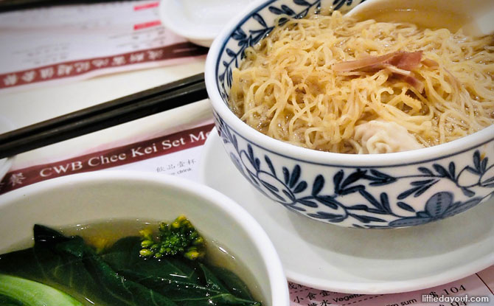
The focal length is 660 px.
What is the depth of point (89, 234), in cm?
30.7
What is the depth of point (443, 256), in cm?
28.2
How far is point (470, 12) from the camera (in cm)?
33.6
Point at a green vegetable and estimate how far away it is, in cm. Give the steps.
Location: (174, 240)
Endpoints: (141, 242), (203, 240)
Size in pixels = √((203 − 141)² + (242 − 240)²) = 62 px
Real size ≈ 2.8 cm
Distance = focal length × real size / size in pixels = 660 × 2.8 / 62 = 29.8 cm
